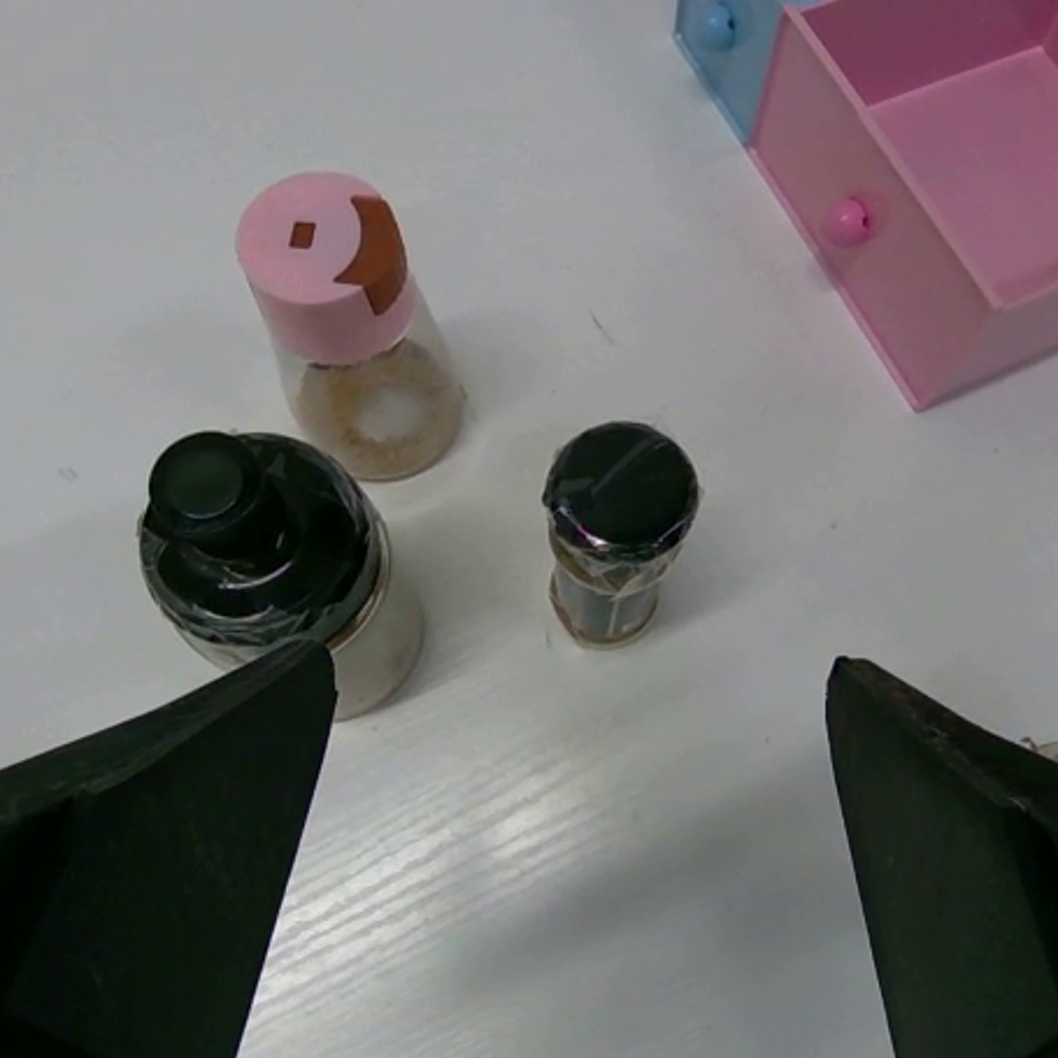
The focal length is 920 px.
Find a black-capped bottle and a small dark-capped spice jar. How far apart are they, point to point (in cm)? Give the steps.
Black-capped bottle: pixel (263, 540), depth ≈ 21.5 cm
Small dark-capped spice jar: pixel (624, 487), depth ≈ 24.4 cm
Gap across the image ≈ 8.7 cm
Depth gap = 24.4 - 21.5 = 2.9 cm
Total distance = √(gap across the image² + depth gap²) = √(8.7² + 2.9²) = 9.2 cm
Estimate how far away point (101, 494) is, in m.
0.343
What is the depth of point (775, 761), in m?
0.327
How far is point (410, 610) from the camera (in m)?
0.317
